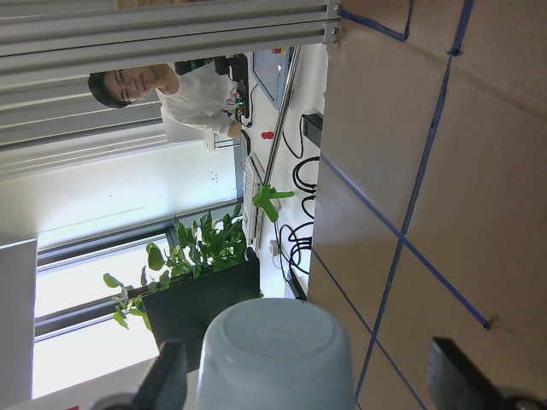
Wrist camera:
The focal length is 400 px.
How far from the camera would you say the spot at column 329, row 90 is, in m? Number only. 0.636
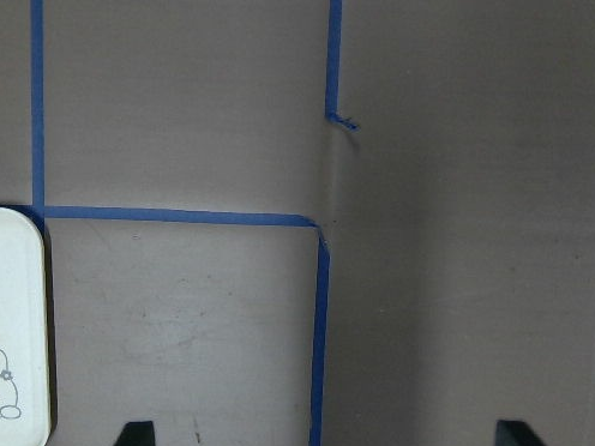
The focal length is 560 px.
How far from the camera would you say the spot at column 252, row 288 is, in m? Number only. 0.472
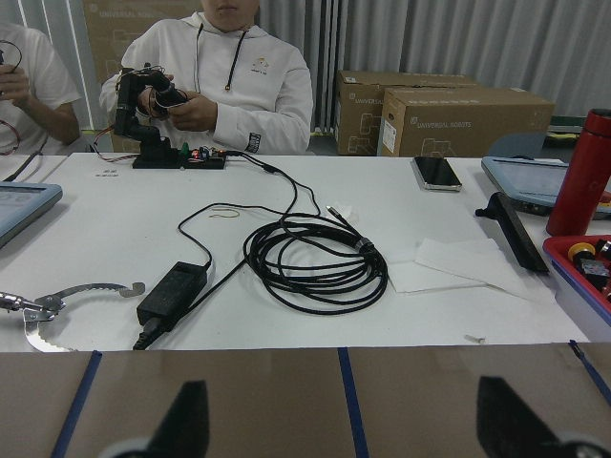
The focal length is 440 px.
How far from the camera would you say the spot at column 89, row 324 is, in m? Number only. 0.562
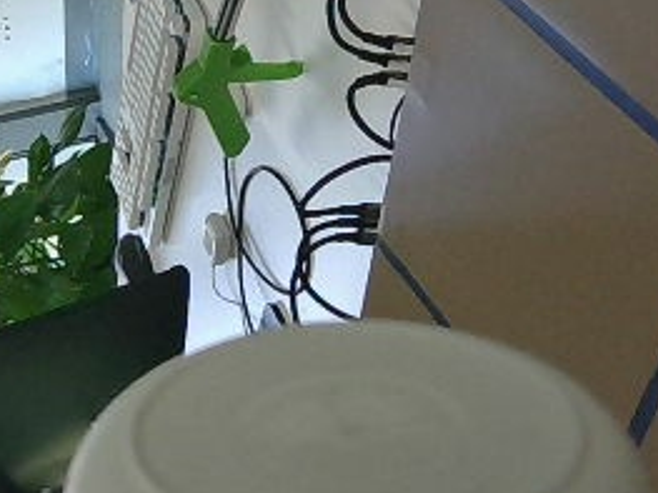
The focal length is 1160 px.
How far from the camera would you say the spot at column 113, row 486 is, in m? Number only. 0.112
